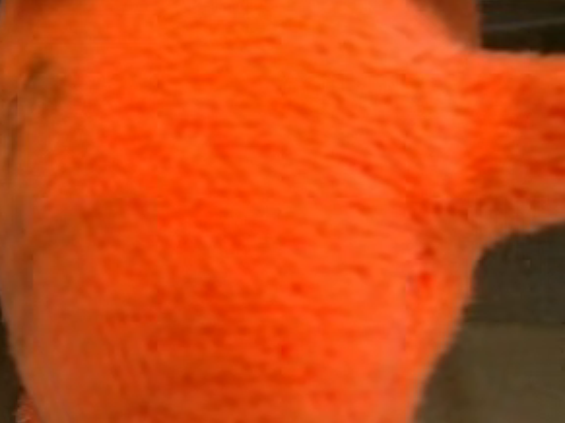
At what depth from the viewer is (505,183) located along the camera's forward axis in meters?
0.06

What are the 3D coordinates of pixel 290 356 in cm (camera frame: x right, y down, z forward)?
(0.0, 1.0, 5.1)

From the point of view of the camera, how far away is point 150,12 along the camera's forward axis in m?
0.06

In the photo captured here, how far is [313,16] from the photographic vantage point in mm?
56

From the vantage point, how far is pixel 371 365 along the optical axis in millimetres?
54

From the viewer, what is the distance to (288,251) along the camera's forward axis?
0.05 meters

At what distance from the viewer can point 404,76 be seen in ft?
0.18

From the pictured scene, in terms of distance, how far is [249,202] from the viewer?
0.05m

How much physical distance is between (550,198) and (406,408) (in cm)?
1.8

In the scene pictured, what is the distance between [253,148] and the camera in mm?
53

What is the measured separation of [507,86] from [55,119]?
3.2 cm

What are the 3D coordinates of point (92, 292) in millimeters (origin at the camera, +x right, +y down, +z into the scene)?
(-14, 6, 54)

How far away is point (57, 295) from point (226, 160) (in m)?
0.02

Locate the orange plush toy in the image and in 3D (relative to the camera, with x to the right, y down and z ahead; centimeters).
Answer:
(216, 313), at (-0.4, 0.7, 5.1)
